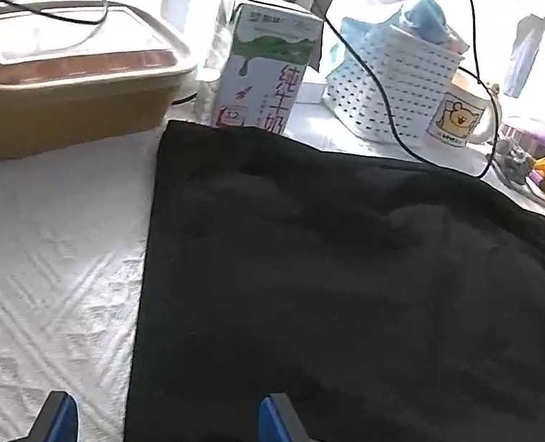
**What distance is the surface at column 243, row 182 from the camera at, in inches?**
It's roughly 10.6 in from the lens.

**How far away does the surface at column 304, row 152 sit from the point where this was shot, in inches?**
Maybe 12.1 in.

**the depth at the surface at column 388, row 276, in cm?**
Approximately 25.5 cm.

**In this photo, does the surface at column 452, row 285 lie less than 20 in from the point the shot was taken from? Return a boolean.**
True

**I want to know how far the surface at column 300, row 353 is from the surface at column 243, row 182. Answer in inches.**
Best guess: 4.6 in.

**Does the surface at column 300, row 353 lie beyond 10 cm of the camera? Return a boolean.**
True

